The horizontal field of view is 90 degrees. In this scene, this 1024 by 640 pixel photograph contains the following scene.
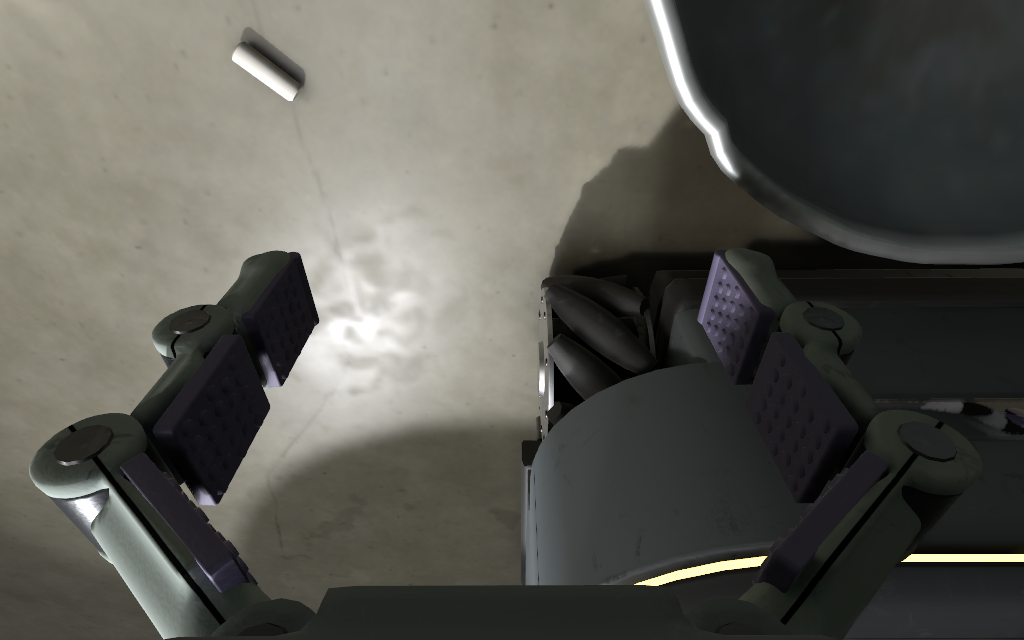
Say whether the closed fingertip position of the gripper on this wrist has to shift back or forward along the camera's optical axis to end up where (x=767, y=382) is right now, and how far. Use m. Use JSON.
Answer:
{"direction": "back", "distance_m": 0.032}

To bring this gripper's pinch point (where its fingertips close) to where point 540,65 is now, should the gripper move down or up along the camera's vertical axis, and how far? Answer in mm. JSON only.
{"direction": "up", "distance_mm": 134}

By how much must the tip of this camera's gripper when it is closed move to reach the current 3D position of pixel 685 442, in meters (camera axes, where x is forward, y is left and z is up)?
(0.076, -0.074, -0.061)

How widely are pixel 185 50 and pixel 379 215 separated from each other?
13.6 centimetres

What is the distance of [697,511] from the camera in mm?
191

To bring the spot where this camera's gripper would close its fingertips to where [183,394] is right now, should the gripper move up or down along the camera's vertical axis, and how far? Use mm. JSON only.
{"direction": "down", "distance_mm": 23}

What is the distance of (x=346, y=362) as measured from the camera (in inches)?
16.83

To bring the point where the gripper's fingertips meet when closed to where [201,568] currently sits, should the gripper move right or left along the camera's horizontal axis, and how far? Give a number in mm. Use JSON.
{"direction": "left", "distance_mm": 40}

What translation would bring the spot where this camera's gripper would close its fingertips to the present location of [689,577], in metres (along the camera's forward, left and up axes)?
(0.035, -0.061, -0.097)

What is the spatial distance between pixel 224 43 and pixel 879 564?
353 mm

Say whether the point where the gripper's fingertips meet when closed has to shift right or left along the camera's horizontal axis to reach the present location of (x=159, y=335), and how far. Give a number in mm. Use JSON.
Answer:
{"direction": "left", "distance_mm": 70}

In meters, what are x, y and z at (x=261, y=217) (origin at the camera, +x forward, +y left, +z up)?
(0.348, 0.170, 0.069)

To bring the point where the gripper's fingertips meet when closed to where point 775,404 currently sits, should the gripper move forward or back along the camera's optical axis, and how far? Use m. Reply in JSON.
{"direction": "back", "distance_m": 0.035}

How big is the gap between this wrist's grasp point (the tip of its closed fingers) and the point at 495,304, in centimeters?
25.2

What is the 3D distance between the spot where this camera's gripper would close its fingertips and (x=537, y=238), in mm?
224

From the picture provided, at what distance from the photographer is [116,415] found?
0.284 feet

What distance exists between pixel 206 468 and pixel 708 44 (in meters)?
0.244

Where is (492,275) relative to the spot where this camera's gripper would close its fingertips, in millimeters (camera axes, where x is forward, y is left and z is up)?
(236, 13, 23)

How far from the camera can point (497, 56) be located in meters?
0.289

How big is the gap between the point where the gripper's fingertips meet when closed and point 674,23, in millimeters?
114
